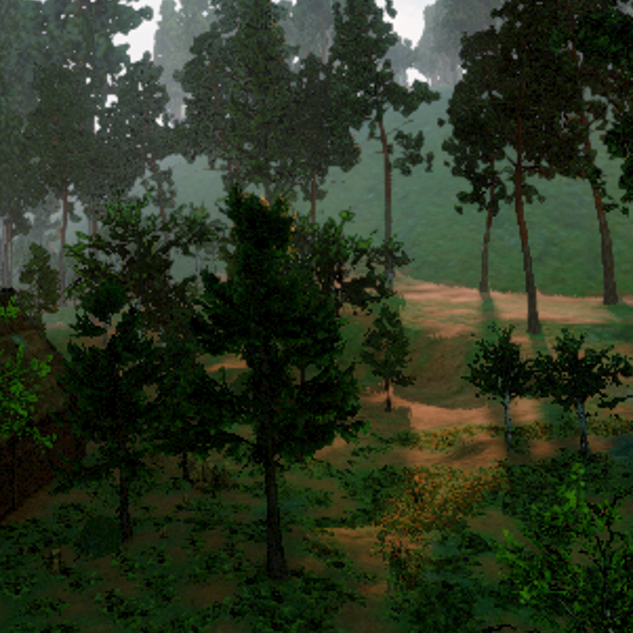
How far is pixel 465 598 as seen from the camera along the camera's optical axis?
21.4 m

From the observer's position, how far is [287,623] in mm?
20128

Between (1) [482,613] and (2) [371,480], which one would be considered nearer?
(1) [482,613]

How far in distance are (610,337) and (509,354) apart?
2111 cm

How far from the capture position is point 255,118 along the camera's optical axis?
239ft

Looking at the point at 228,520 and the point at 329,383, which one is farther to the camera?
the point at 228,520

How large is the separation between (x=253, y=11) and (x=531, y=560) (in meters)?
63.5

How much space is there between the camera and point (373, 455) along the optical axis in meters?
35.5

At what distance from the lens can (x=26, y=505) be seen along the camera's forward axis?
27.4m

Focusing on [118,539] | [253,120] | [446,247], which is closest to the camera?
[118,539]

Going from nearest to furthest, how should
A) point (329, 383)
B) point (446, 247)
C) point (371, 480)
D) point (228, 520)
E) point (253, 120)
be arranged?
point (329, 383), point (228, 520), point (371, 480), point (253, 120), point (446, 247)

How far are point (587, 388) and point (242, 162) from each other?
5249cm

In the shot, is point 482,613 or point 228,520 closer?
point 482,613

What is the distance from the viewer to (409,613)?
20.5 meters

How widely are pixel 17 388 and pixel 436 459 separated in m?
22.5

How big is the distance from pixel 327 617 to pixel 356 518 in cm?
771

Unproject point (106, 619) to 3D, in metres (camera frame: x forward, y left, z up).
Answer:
(20.31, 6.12, -8.29)

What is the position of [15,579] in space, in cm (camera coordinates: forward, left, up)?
(2200, 965, -812)

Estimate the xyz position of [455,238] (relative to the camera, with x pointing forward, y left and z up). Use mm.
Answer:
(81296, -15298, 9703)

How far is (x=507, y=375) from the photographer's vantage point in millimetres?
33479

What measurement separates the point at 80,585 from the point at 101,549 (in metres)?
1.69

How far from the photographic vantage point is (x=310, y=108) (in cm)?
7011

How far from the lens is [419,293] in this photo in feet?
217
